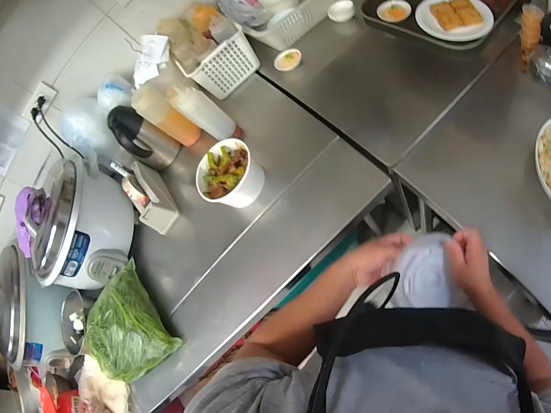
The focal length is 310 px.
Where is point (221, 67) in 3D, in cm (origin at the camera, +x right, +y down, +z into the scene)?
(-14.9, -34.9, 72.8)

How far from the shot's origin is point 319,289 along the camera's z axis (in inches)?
17.01

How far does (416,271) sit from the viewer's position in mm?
406

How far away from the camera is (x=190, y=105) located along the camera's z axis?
61.0cm

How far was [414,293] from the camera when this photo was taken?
402 mm

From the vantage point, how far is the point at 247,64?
0.768 meters

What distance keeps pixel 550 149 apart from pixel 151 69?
89.0 cm

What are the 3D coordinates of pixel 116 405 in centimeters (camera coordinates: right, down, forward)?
(-45.6, 52.0, 63.1)

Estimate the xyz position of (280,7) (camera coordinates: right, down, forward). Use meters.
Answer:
(-0.009, -0.572, 0.766)

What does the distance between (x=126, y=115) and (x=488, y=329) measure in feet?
2.767

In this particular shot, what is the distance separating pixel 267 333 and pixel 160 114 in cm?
56.8

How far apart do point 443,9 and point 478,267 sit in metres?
0.585

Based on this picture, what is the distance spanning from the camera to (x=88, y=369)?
2.400 ft

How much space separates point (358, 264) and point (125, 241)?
621mm

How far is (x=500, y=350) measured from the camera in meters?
0.235

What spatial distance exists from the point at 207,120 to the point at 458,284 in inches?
22.84

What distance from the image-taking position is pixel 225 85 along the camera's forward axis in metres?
0.781

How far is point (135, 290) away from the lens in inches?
26.79
